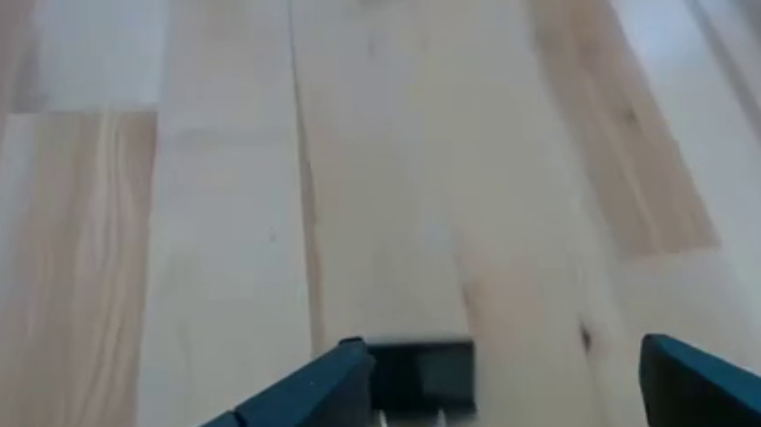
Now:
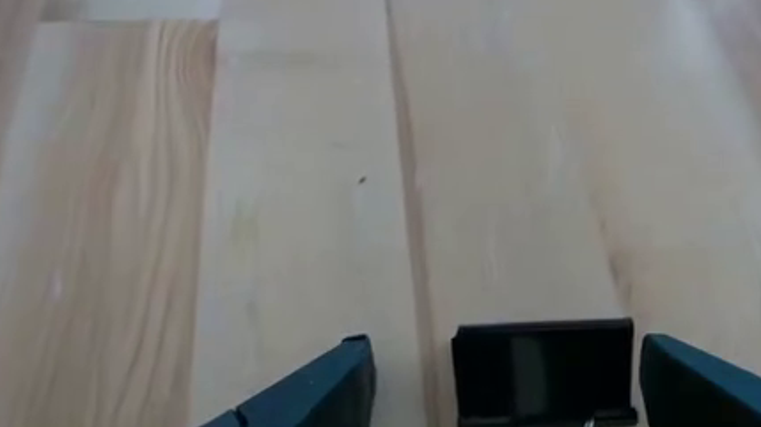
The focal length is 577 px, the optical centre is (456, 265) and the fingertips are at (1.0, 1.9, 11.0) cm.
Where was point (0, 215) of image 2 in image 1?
out of view
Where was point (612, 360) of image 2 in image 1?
[462, 367]
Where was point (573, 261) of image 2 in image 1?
[433, 292]
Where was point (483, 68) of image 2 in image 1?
[372, 142]
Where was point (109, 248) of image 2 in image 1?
[72, 296]
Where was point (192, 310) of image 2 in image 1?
[138, 342]
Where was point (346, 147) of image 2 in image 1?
[259, 210]
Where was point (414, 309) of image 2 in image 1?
[310, 334]
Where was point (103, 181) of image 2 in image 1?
[66, 243]
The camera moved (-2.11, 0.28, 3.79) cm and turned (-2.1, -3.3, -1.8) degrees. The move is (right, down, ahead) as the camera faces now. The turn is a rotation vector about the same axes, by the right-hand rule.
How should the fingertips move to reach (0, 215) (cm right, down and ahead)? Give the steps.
Same point in image 1: out of view, so can't triangulate
Estimated depth ~ 11.1 cm
Right of the camera = (x - centre x) * depth / focal length = (0 - 456) * 11.1 / 577 = -8.8 cm
Down from the camera = (y - centre y) * depth / focal length = (215 - 265) * 11.1 / 577 = -1.0 cm
Offset = (right, down, depth) - fingertips = (-8.8, -1.0, 11.1) - (1.0, 1.9, 11.0) = (-9.8, -2.9, 0.1) cm
Between the fingers? no
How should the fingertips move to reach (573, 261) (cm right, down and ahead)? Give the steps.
Same point in image 1: (433, 292)
Lens distortion: small
Corrected for the turn = (433, 292) rotated by (2.1, 3.3, 1.8) degrees = (466, 271)
Shift in x = 466 - 573 = -107 px
Pixels from centre = 466 - 456 = 10 px
Depth = (focal length * move right - pixels from centre * move ahead) / shift = (577 * (-2.11) - 10 * 3.79) / (-107) = (-1217.47 - 37.9) / (-107) = -1255.37 / (-107) = 11.7 cm
Right of the camera = (x - centre x) * depth / focal length = (573 - 456) * 11.7 / 577 = 2.4 cm
Down from the camera = (y - centre y) * depth / focal length = (261 - 265) * 11.7 / 577 = -0.1 cm
Offset = (right, down, depth) - fingertips = (2.4, -0.1, 11.7) - (1.0, 1.9, 11.0) = (1.4, -2.0, 0.7) cm
Between the fingers? maybe
